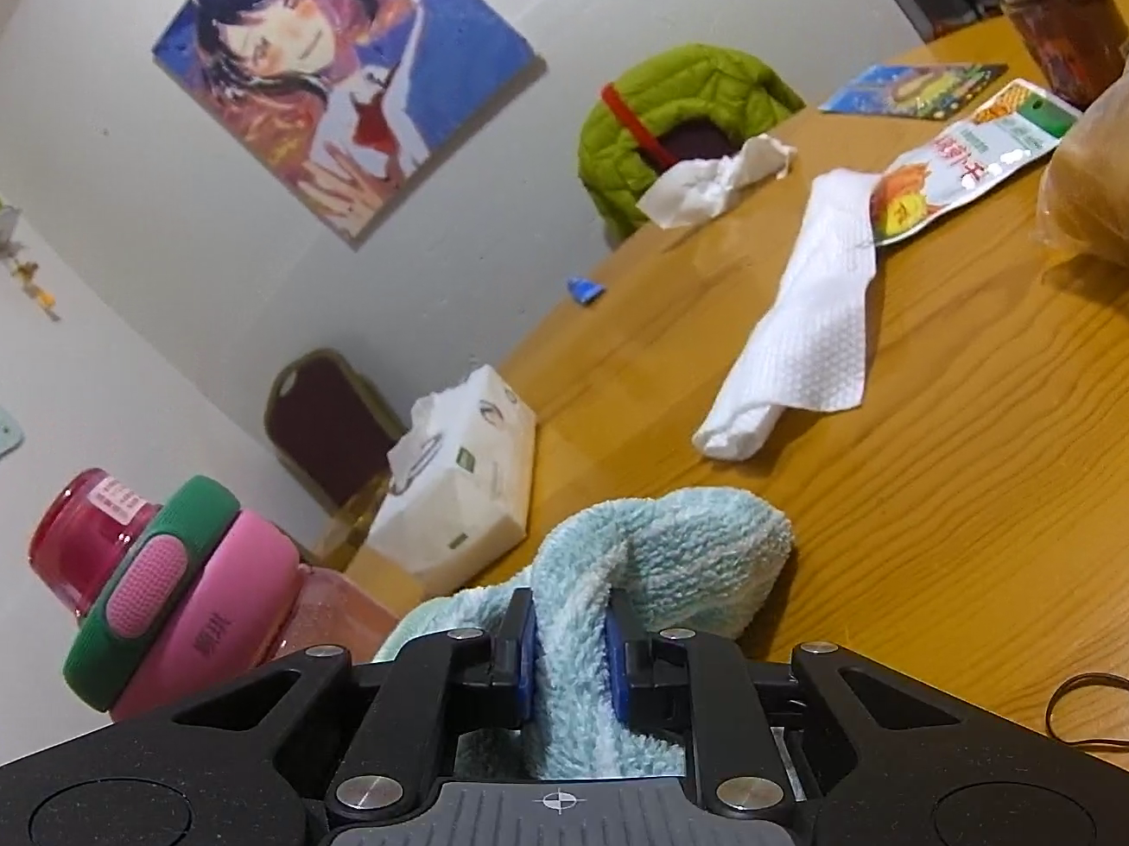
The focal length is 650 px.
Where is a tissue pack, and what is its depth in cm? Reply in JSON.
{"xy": [454, 509], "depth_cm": 40.7}
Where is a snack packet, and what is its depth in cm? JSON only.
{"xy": [1020, 123], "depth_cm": 26.1}
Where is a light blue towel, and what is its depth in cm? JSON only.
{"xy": [699, 556], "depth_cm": 14.5}
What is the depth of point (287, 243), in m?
1.918
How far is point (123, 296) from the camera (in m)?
1.977
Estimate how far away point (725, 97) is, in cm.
140.1
